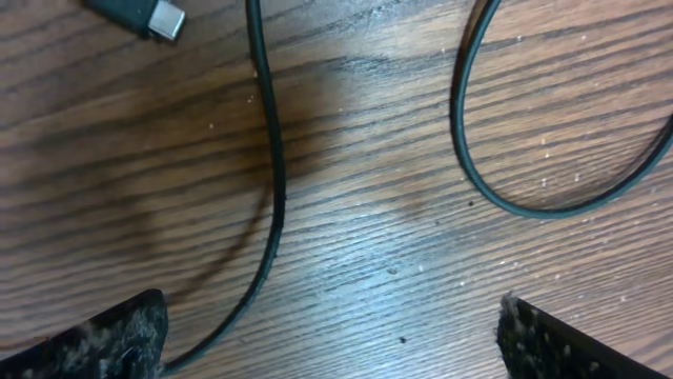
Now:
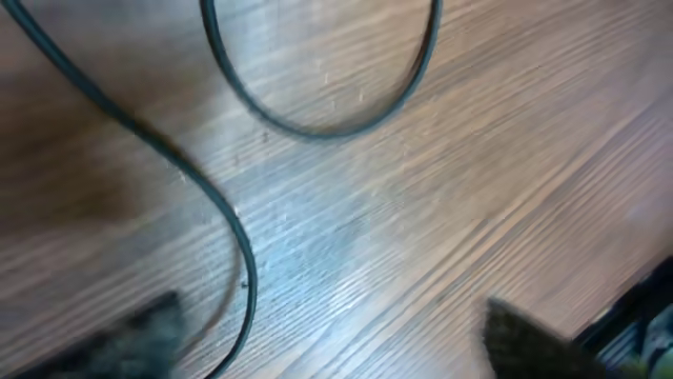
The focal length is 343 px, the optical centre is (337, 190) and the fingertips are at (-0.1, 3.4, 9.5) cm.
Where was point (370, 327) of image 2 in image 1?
out of view
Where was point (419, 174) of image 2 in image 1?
[614, 264]
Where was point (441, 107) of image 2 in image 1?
[662, 199]
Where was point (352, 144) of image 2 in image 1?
[553, 221]
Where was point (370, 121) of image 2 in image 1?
[581, 202]
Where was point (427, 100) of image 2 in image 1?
[648, 190]
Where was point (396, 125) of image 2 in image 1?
[607, 210]
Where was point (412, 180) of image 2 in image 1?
[605, 269]
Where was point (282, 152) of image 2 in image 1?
[482, 217]
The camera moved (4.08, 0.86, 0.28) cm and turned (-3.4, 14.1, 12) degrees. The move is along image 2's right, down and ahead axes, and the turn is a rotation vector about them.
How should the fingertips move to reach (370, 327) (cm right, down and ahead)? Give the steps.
In image 1: out of view, so can't triangulate
Depth by eye ≈ 18.3 cm
Right of the camera = (x − centre x) × depth / focal length = (370 − 337) × 18.3 / 343 = 1.8 cm
Down from the camera = (y − centre y) × depth / focal length = (327 − 190) × 18.3 / 343 = 7.3 cm
Offset = (right, down, depth) − fingertips = (1.8, 7.3, 18.3) − (-0.1, 3.4, 9.5) = (1.9, 3.9, 8.8) cm
Would the fingertips close on that exact spot? no
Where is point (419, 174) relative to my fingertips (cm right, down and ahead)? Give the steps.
In image 1: (614, 264)
Lens distortion: small
Corrected for the turn = (614, 264) rotated by (3.4, -14.1, -12) degrees = (500, 192)
Disparity in x = 500 − 419 = 81 px
Pixels from centre = 500 − 337 = 163 px
Depth = (focal length × move right − pixels from centre × move ahead) / disparity = (343 × 4.08 − 163 × 0.28) / 81 = (1399.44 − 45.64) / 81 = 1353.8 / 81 = 16.7 cm
Right of the camera = (x − centre x) × depth / focal length = (419 − 337) × 16.7 / 343 = 4.0 cm
Down from the camera = (y − centre y) × depth / focal length = (174 − 190) × 16.7 / 343 = -0.8 cm
Offset = (right, down, depth) − fingertips = (4.0, -0.8, 16.7) − (-0.1, 3.4, 9.5) = (4.1, -4.2, 7.2) cm
Would the fingertips close on that exact spot? no
